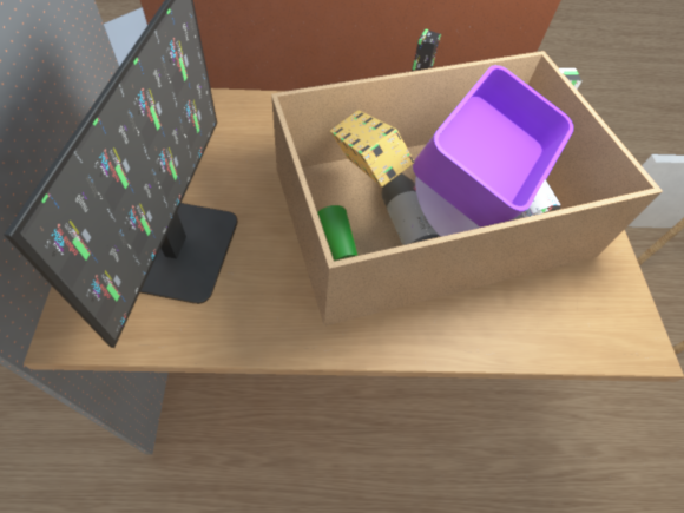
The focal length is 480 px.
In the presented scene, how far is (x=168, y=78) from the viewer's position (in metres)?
0.732

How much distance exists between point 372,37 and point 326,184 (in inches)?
25.78

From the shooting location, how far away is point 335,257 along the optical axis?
91.5 centimetres

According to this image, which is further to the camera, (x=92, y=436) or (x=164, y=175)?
(x=92, y=436)

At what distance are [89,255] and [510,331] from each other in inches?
28.87

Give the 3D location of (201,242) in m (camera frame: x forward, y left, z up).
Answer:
(0.967, 0.288, 0.030)

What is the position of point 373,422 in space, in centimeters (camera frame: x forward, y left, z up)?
(166.3, -10.6, -56.7)

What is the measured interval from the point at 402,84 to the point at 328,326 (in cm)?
51.3

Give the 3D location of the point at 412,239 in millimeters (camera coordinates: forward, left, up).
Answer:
(938, -137, 33)

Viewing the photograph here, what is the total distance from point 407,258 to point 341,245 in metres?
0.186

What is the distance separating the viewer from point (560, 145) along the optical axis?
34.43 inches

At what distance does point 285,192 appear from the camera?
1.020 metres

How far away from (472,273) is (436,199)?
0.528 feet

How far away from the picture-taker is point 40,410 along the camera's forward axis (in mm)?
1602

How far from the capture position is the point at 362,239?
1.005 metres

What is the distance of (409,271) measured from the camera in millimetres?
810

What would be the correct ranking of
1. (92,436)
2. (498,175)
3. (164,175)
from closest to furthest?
(164,175) < (498,175) < (92,436)

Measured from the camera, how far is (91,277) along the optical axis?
24.68 inches

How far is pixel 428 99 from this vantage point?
3.396 ft

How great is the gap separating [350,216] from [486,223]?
1.015 ft

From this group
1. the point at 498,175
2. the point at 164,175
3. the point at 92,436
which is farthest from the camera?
the point at 92,436
